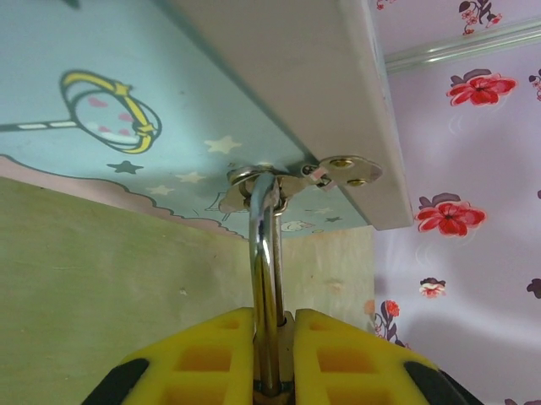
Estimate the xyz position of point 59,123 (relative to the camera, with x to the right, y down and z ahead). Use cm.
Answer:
(-3.9, -1.4, 6.0)

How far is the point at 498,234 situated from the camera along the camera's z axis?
59.1cm

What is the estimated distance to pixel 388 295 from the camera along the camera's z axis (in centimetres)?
63.6

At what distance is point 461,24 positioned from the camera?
2.160 ft

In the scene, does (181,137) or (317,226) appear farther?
(317,226)

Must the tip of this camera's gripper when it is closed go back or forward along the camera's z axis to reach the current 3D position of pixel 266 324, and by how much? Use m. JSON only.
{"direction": "back", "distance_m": 0.026}

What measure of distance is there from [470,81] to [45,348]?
0.817m

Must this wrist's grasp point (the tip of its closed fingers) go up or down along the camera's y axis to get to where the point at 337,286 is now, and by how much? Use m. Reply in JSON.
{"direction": "down", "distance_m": 0.061}

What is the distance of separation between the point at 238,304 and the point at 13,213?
11.6 cm

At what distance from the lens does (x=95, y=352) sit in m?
0.099

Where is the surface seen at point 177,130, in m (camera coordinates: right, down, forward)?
(-0.017, -0.014, 0.063)

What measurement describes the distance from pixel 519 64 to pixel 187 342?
833mm

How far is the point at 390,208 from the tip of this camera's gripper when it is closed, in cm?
4.8

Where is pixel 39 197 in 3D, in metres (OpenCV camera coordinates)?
(-0.062, -0.001, 0.088)

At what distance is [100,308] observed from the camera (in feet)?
0.332

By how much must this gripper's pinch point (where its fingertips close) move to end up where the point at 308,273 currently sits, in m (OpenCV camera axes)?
(0.031, 0.030, 0.182)

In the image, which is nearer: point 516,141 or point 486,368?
point 486,368

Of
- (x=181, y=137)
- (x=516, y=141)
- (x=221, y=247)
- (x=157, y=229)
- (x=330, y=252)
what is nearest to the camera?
(x=181, y=137)

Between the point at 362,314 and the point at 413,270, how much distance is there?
21.8 cm

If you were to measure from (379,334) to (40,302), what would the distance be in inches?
25.17

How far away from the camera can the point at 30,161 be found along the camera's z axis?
2.90 inches

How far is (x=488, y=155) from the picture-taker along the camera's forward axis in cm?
63.4

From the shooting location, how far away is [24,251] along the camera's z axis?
84 millimetres

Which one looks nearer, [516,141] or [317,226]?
[317,226]

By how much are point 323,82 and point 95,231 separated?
86mm

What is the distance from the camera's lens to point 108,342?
103 mm

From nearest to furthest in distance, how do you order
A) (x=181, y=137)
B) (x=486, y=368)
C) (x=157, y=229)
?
1. (x=181, y=137)
2. (x=157, y=229)
3. (x=486, y=368)
